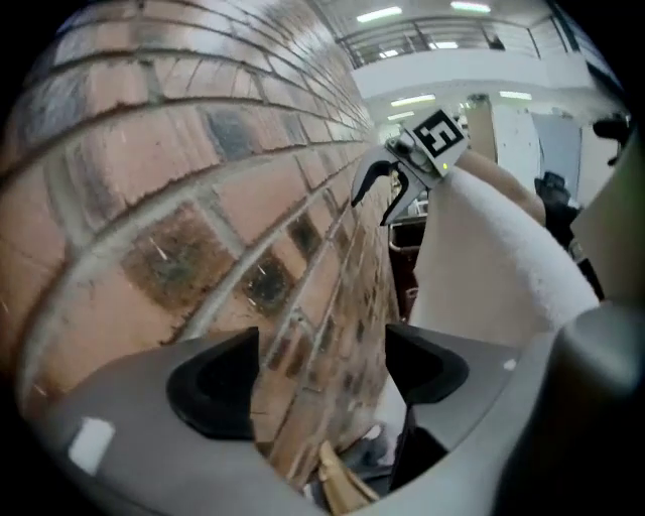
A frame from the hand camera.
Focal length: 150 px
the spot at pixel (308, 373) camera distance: 5.6 inches.
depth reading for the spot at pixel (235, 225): 3.8 inches.
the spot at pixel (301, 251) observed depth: 6.3 inches.
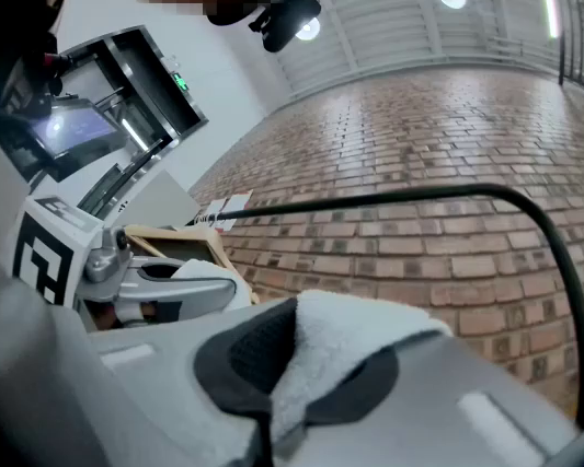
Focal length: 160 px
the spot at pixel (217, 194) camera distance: 47.8 inches.
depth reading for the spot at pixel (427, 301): 11.0 inches.
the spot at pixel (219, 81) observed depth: 84.6 inches.
